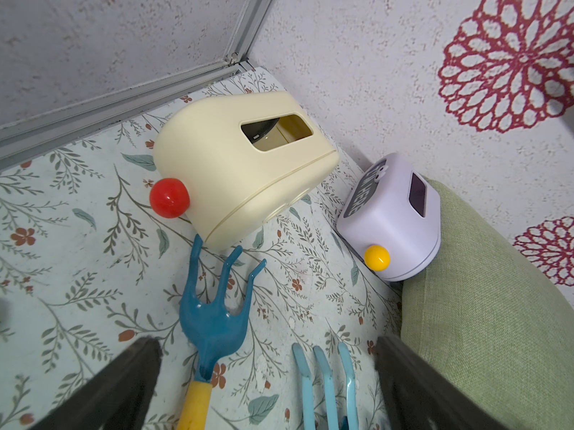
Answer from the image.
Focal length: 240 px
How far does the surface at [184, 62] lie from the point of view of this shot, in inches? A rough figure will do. Its depth is about 15 in.
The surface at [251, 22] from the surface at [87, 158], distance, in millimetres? Straight line: 400 mm.
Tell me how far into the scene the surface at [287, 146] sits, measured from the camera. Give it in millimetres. I'd say 218 mm.
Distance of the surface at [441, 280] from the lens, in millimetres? About 312 mm.
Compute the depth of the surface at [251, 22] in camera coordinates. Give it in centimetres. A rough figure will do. The depth is 45 cm.
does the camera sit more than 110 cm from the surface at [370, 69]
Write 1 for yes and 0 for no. 0
